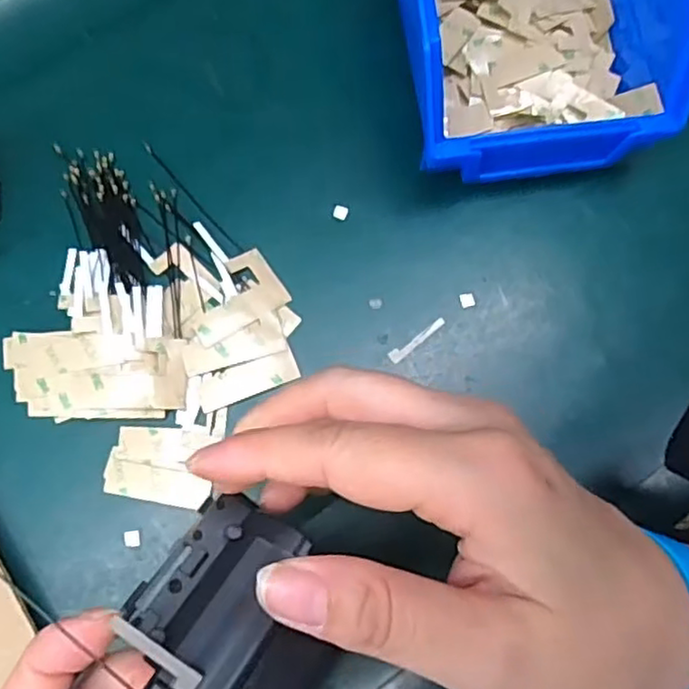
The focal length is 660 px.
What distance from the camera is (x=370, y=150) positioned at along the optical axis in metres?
0.29

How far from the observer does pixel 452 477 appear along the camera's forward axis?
0.485ft

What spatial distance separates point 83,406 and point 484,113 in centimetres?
20.9

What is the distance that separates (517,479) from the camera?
148mm

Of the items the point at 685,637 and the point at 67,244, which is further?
the point at 67,244

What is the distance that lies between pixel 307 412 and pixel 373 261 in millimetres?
123

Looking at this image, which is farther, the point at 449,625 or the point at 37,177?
the point at 37,177

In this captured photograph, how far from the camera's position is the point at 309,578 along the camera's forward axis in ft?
0.48

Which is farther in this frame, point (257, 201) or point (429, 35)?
point (257, 201)

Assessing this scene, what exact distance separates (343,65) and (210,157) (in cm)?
7.5

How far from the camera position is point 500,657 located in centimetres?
14.1

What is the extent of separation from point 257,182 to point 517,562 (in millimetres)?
206

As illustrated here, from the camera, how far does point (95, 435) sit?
0.868 feet

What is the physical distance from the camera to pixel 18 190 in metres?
0.29

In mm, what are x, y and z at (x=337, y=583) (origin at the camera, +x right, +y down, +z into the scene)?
(-2, 53, 146)

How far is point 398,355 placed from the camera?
27.8 centimetres

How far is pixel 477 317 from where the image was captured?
0.28 m

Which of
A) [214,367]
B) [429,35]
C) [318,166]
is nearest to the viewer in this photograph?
[429,35]

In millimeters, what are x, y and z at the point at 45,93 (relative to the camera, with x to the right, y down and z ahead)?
(-135, -113, 294)

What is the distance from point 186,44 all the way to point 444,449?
0.801 ft

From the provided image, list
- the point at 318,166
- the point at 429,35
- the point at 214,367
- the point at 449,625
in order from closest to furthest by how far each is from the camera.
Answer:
the point at 449,625 < the point at 429,35 < the point at 214,367 < the point at 318,166

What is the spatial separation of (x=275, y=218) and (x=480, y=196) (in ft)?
0.30

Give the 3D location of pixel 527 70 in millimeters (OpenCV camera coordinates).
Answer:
(80, -120, 287)
